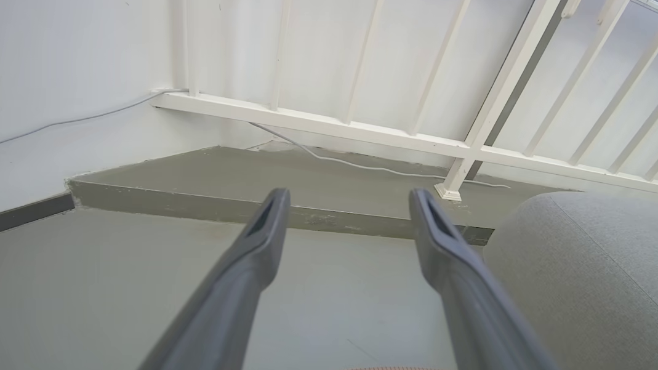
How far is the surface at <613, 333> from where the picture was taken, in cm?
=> ~38.9 cm.
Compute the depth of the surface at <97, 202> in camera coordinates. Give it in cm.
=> ~66.5 cm.
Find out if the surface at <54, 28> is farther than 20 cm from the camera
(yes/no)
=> Yes.
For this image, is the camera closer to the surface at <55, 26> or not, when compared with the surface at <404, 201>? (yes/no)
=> Yes.
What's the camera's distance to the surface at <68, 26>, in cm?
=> ~48.5 cm.
